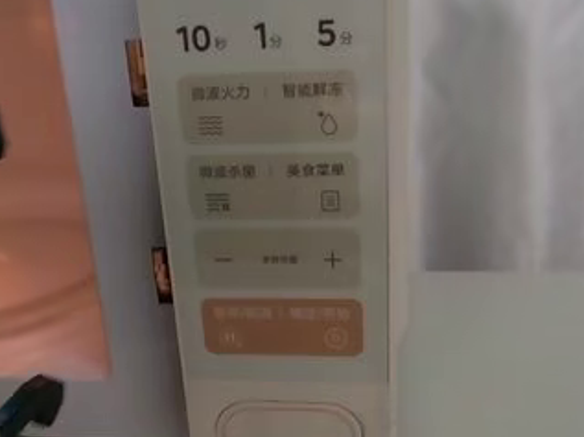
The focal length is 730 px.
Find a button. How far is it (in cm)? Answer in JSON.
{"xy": [256, 430], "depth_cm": 28.5}
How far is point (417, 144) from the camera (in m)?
0.598
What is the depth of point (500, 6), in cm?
55.0
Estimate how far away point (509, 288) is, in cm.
49.9
